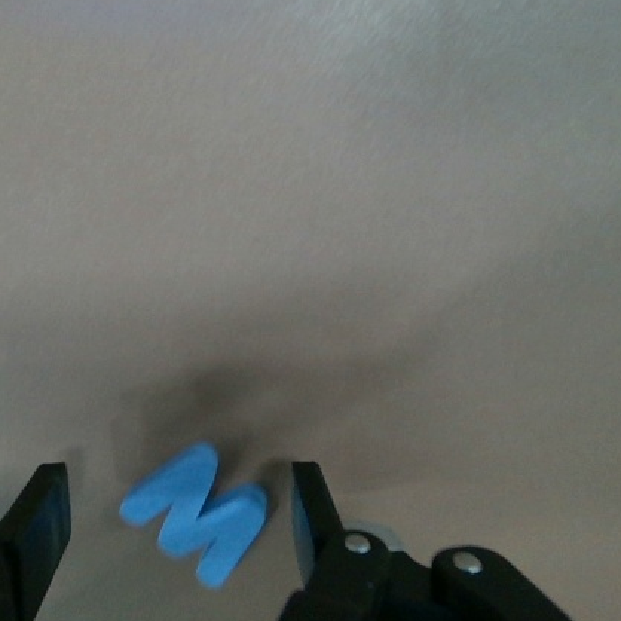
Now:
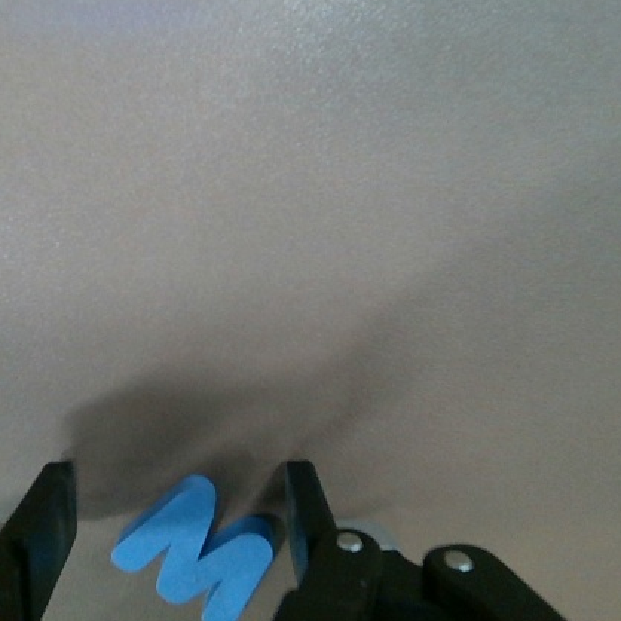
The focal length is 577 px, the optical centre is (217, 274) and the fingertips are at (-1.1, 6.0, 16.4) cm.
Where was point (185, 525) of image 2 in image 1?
[187, 490]
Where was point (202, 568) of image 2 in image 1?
[200, 526]
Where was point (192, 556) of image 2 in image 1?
[191, 515]
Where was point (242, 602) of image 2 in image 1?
[235, 558]
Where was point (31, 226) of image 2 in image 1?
[66, 212]
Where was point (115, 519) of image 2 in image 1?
[124, 477]
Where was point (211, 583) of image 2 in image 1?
[208, 539]
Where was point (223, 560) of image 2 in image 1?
[220, 520]
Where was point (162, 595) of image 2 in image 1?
[162, 549]
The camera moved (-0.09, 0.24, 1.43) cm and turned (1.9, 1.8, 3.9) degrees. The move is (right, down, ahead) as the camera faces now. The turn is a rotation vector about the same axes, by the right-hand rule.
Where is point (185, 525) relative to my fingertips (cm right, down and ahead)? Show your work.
Same point in image 1: (187, 490)
Lens distortion: small, but the point shifts too little to triangulate reliably
Depth by eye ~ 15.0 cm
Right of the camera = (x - centre x) * depth / focal length = (185 - 217) * 15.0 / 577 = -0.8 cm
Down from the camera = (y - centre y) * depth / focal length = (525 - 274) * 15.0 / 577 = 6.5 cm
From the fingertips = (right, down, depth) - fingertips = (-0.8, 6.5, 15.0) - (-1.1, 6.0, 16.4) = (0.3, 0.5, -1.4) cm
Between the fingers? yes
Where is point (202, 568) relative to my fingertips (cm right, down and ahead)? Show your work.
Same point in image 1: (200, 526)
Lens distortion: small
Without the rotation = (200, 526) rotated by (-1.9, -1.8, -3.9) degrees = (200, 551)
Disparity in y = 551 - 568 = -17 px
Pixels from centre = 551 - 274 = 277 px
Depth = (focal length * move down - pixels from centre * move ahead) / disparity = (577 * 0.24 - 277 * 1.43) / (-17) = (138.48 - 396.11) / (-17) = -257.63 / (-17) = 15.2 cm
Right of the camera = (x - centre x) * depth / focal length = (202 - 217) * 15.2 / 577 = -0.4 cm
Down from the camera = (y - centre y) * depth / focal length = (568 - 274) * 15.2 / 577 = 7.7 cm
From the fingertips = (right, down, depth) - fingertips = (-0.4, 7.7, 15.2) - (-1.1, 6.0, 16.4) = (0.7, 1.7, -1.2) cm
Between the fingers? maybe
